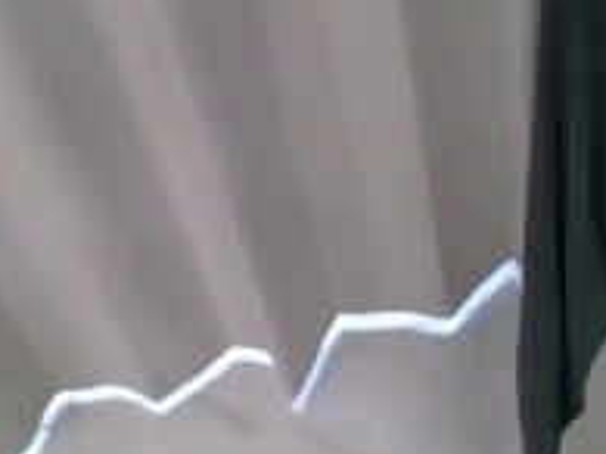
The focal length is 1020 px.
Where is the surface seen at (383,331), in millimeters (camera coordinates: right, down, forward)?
(110, 145, 1433)

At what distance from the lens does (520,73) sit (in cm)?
117.8

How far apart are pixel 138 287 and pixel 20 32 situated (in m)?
0.405

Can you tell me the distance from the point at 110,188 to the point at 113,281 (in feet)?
0.508

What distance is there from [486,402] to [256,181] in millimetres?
429

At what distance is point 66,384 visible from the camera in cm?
139.0

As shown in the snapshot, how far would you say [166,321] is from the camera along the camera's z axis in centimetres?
132.3

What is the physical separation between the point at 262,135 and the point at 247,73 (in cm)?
9.2

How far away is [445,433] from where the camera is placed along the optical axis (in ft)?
4.320

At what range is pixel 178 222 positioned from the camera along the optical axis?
121.3cm

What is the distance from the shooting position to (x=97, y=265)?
1.223 m

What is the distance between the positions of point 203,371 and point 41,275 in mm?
299

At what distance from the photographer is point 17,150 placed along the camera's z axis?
1.071m

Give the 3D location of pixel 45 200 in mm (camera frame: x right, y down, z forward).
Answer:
(-294, -30, 1131)

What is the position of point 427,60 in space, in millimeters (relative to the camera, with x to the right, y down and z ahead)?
(134, -183, 1116)

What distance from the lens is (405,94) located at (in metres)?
1.133

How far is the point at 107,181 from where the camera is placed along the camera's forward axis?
1.132m

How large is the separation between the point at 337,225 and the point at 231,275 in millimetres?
148
